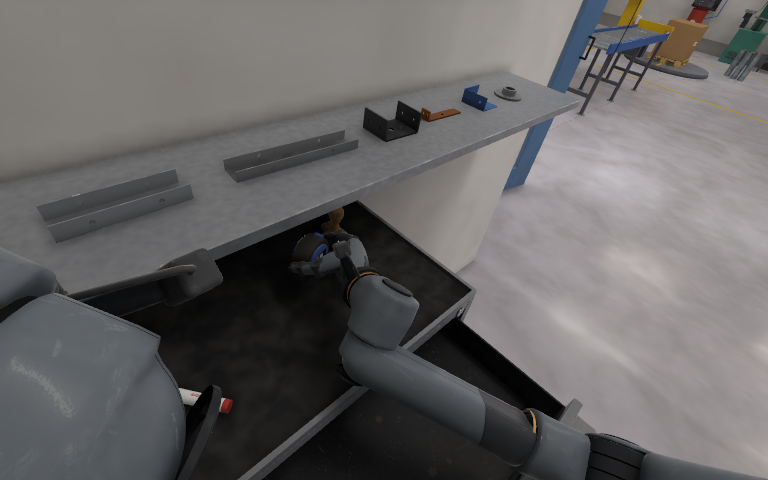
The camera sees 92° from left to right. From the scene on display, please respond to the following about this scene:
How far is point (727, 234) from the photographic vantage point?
9.589 feet

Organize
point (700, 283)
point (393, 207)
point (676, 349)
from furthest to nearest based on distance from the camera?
point (700, 283) → point (676, 349) → point (393, 207)

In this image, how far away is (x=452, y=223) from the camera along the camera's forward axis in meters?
1.701

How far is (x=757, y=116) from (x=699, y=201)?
412.7cm

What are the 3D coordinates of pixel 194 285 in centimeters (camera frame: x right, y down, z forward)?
(-7.9, 1.9, 15.4)

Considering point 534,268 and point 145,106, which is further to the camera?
point 534,268

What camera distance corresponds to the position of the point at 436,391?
1.464 ft

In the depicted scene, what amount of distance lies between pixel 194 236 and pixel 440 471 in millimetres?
507

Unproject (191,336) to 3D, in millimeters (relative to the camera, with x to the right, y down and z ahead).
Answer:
(-300, 150, 577)

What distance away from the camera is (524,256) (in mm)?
2360

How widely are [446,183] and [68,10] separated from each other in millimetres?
1164

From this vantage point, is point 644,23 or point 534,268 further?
point 644,23

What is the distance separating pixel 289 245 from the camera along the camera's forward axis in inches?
29.88

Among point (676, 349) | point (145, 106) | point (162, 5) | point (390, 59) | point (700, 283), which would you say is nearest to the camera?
point (162, 5)

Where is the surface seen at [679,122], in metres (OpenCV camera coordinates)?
(3.920, -1.559, 4.918)

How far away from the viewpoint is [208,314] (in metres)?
0.611

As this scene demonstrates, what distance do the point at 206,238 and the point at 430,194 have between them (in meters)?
1.013

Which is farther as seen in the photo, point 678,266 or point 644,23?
point 644,23

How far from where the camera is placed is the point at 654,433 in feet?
5.214

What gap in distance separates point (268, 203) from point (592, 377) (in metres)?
1.817

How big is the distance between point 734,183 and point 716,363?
275.7 centimetres

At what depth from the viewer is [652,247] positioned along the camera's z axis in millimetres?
2640

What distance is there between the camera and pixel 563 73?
7.860 feet
